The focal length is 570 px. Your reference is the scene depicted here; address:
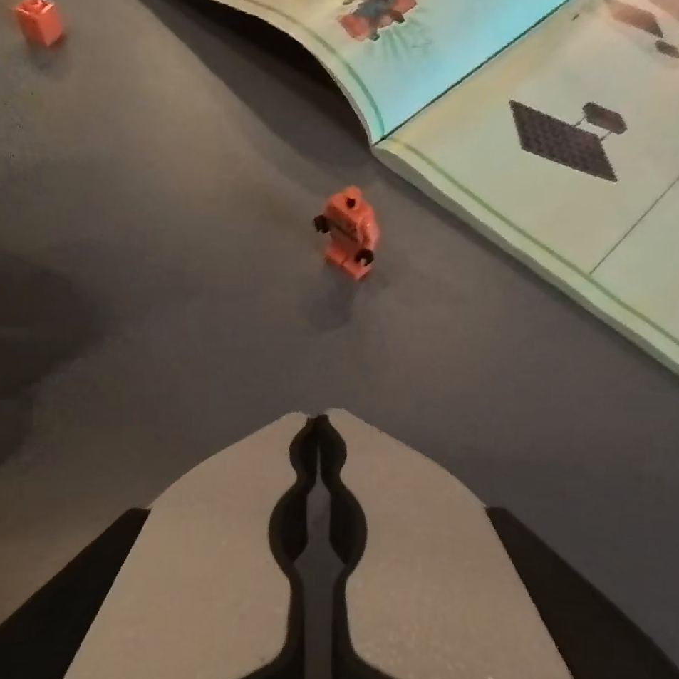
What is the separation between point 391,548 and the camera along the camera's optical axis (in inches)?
3.27

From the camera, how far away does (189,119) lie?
26.1cm

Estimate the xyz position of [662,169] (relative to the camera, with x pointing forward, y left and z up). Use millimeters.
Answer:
(268, -135, 66)

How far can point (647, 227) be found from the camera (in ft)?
0.813

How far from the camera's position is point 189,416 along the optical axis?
0.183 metres

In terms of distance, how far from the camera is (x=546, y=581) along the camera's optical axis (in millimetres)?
78

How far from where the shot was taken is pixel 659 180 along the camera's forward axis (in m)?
0.265

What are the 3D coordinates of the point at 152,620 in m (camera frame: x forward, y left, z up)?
(0.069, 0.025, -0.038)

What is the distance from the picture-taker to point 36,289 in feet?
0.671

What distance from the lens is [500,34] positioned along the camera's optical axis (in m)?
0.299

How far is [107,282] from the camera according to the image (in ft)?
0.688
